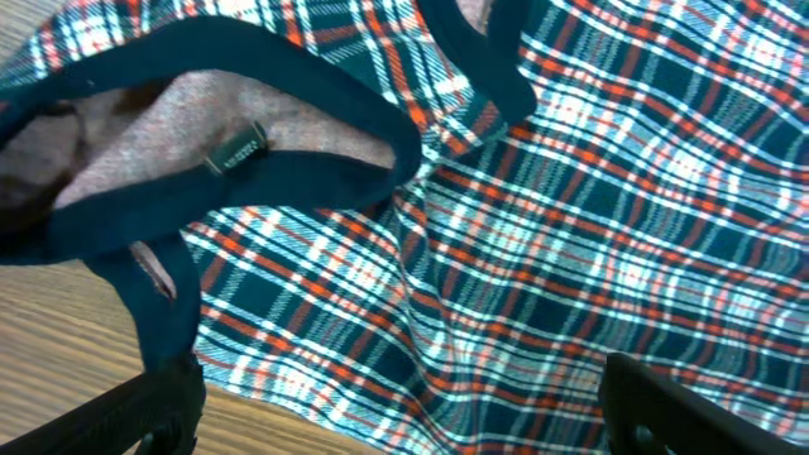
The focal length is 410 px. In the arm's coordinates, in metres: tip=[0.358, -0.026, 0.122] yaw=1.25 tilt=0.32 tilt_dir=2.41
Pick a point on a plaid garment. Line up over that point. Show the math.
Plaid garment: at (420, 317)
Going straight down, the gripper lands at: (371, 251)
Offset right in the image ≈ 0.024 m
Offset up in the image ≈ -0.031 m
Image right, in the arm's axes = (cos(yaw), sin(yaw)) = (cos(1.25), sin(1.25)) = (0.315, 0.949)
Image up, in the arm's axes = (-sin(yaw), cos(yaw)) = (-0.949, 0.315)
Move = offset right · image right + offset up · image up = 0.024 · (0.315, 0.949) + (-0.031) · (-0.949, 0.315) = (0.037, 0.013) m
Target = tip + move = (0.358, -0.026) + (0.037, 0.013) = (0.395, -0.013) m
Distance to move = √(0.037² + 0.013²) = 0.039 m
Lined up already (within 0.02 m)? 0.039 ≥ 0.02, so no
